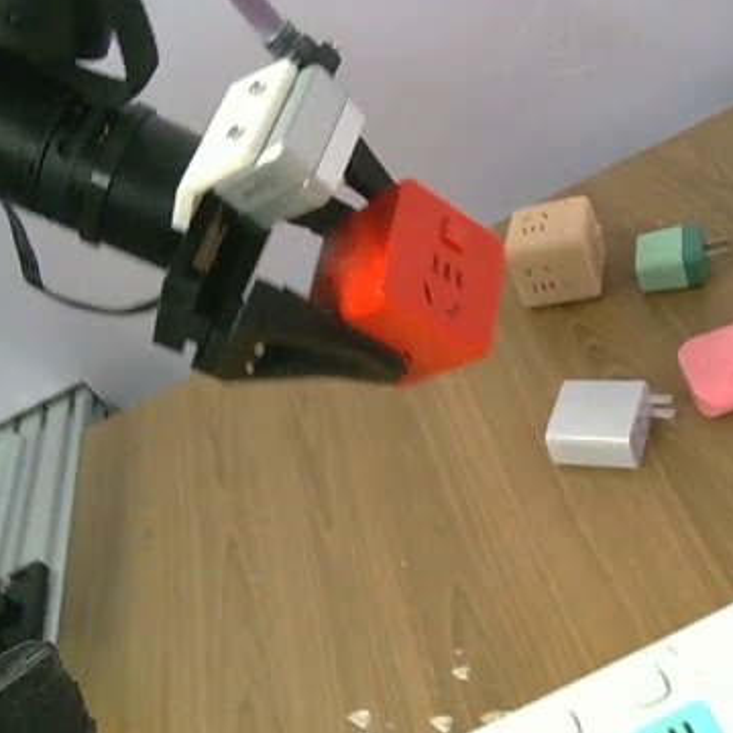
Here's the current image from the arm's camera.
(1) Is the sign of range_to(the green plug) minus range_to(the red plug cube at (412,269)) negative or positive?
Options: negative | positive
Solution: positive
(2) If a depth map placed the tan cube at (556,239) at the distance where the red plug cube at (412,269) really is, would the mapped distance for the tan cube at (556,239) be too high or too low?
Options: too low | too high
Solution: too low
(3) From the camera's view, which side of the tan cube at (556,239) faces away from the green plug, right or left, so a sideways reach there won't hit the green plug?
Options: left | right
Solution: left
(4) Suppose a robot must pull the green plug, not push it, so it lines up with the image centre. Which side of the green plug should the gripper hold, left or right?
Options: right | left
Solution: left
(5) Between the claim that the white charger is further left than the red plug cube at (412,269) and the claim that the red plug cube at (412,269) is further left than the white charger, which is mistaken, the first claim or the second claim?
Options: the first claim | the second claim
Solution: the first claim
